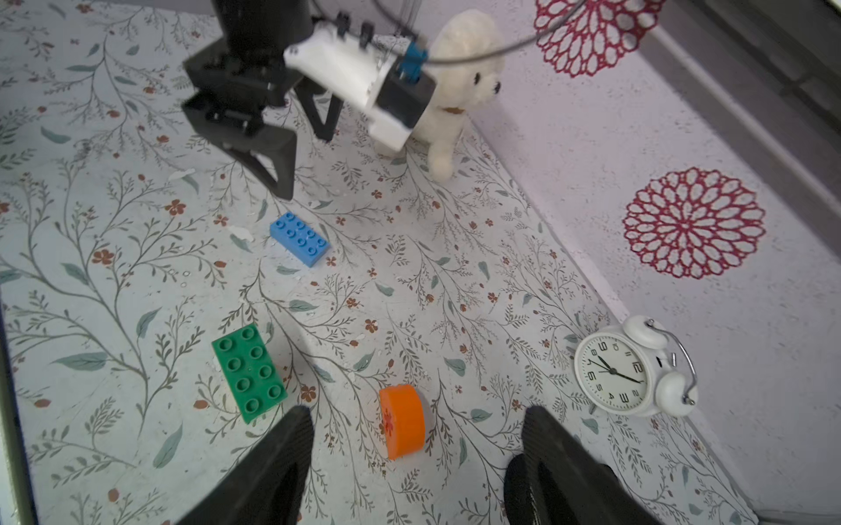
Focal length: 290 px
Distance from the claw tips to the orange dome is estimated at 22.4 centimetres.
